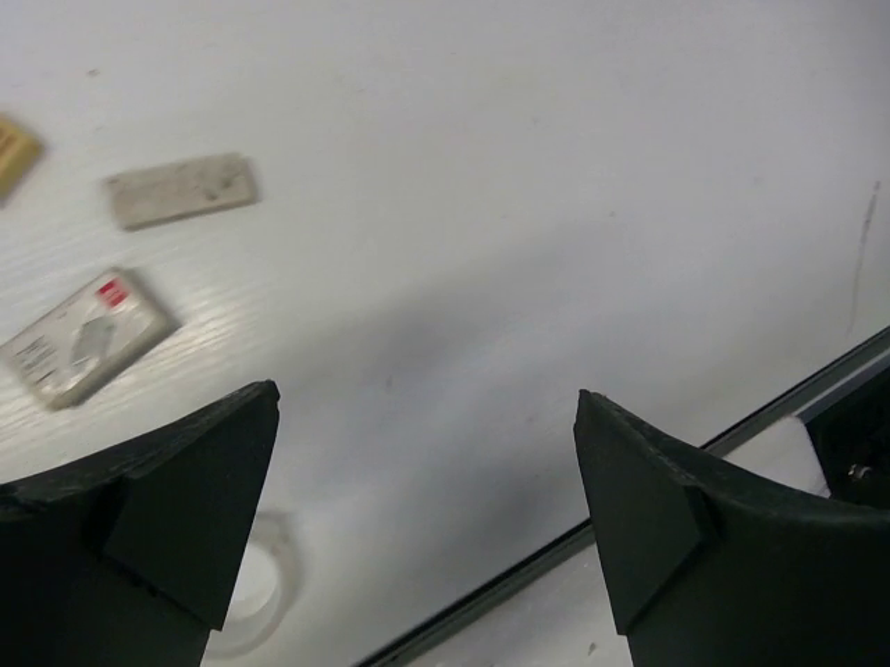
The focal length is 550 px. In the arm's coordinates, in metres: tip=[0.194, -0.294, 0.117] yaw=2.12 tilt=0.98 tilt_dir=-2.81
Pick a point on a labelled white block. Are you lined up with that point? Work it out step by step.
Labelled white block: at (86, 339)
Where the gripper would land if lowered straight down: (362, 387)
Offset right in the picture ≈ -0.108 m
Offset up in the picture ≈ 0.018 m
Picture right, in the arm's axes = (cos(yaw), sin(yaw)) = (cos(2.12), sin(2.12)) = (-0.522, 0.853)
Picture up, in the arm's axes = (-sin(yaw), cos(yaw)) = (-0.853, -0.522)
Move = offset right · picture right + offset up · picture up = -0.108 · (-0.522, 0.853) + 0.018 · (-0.853, -0.522) = (0.041, -0.102) m
Target = tip + move = (0.194, -0.294) + (0.041, -0.102) = (0.235, -0.396) m
Length of the move = √(0.041² + (-0.102)²) = 0.110 m
Lined up (within 0.02 m)? 0.110 ≥ 0.02, so no
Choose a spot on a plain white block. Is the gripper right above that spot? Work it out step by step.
Plain white block: at (182, 189)
Where the gripper would land if lowered straight down: (362, 387)
Offset right in the picture ≈ -0.077 m
Offset up in the picture ≈ 0.080 m
Picture right, in the arm's axes = (cos(yaw), sin(yaw)) = (cos(2.12), sin(2.12)) = (-0.522, 0.853)
Picture up, in the arm's axes = (-sin(yaw), cos(yaw)) = (-0.853, -0.522)
Move = offset right · picture right + offset up · picture up = -0.077 · (-0.522, 0.853) + 0.080 · (-0.853, -0.522) = (-0.028, -0.107) m
Target = tip + move = (0.194, -0.294) + (-0.028, -0.107) = (0.166, -0.401) m
Length of the move = √((-0.028)² + (-0.107)²) = 0.111 m
Lined up (within 0.02 m)? 0.111 ≥ 0.02, so no
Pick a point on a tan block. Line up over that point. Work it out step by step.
Tan block: at (13, 150)
Where the gripper would land if lowered straight down: (362, 387)
Offset right in the picture ≈ -0.136 m
Offset up in the picture ≈ 0.089 m
Picture right, in the arm's axes = (cos(yaw), sin(yaw)) = (cos(2.12), sin(2.12)) = (-0.522, 0.853)
Picture up, in the arm's axes = (-sin(yaw), cos(yaw)) = (-0.853, -0.522)
Move = offset right · picture right + offset up · picture up = -0.136 · (-0.522, 0.853) + 0.089 · (-0.853, -0.522) = (-0.005, -0.162) m
Target = tip + move = (0.194, -0.294) + (-0.005, -0.162) = (0.189, -0.456) m
Length of the move = √((-0.005)² + (-0.162)²) = 0.162 m
Lined up to begin with (within 0.02 m)? 0.162 ≥ 0.02, so no
